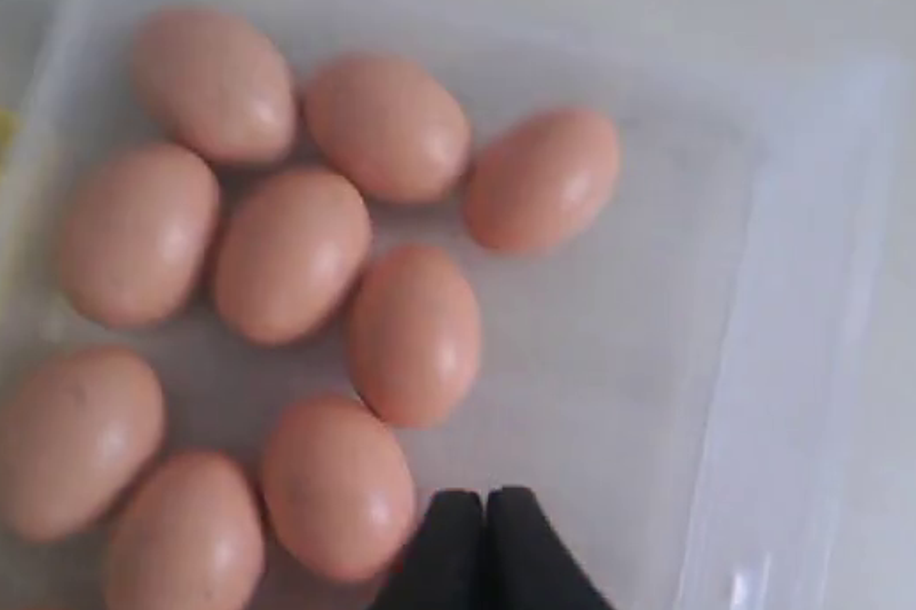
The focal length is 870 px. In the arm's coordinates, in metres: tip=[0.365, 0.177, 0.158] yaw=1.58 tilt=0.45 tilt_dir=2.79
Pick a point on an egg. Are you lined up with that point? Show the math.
Egg: pixel (336, 488)
Going straight down, the gripper lands at: (390, 457)
Error right in the picture ≈ -0.015 m
Error up in the picture ≈ -0.008 m
Picture right, in the arm's axes = (cos(yaw), sin(yaw)) = (cos(1.58), sin(1.58)) = (-0.009, 1.000)
Picture up, in the arm's axes = (-sin(yaw), cos(yaw)) = (-1.000, -0.009)
Move = error right × picture right + error up × picture up = -0.015 × (-0.009, 1.000) + (-0.008) × (-1.000, -0.009) = (0.008, -0.015) m
Goal = tip + move = (0.365, 0.177) + (0.008, -0.015) = (0.373, 0.162) m
Length of the move = √(0.008² + (-0.015)²) = 0.017 m
Lined up (within 0.02 m)? 0.017 < 0.02, so yes
